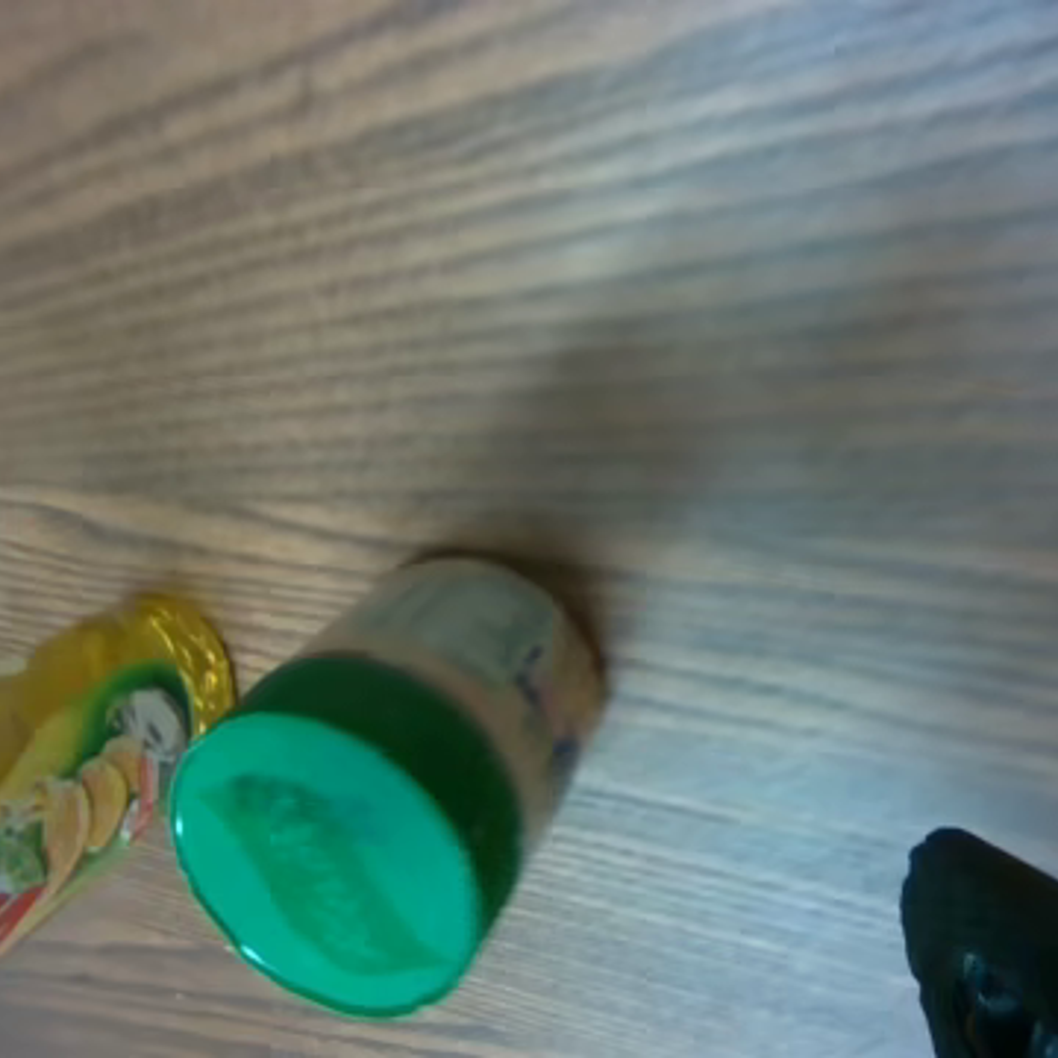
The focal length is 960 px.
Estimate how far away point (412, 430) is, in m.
0.233
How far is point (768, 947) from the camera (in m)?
0.239
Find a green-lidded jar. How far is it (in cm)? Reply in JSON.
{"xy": [371, 789], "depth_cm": 16.4}
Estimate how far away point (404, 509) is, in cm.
24.1
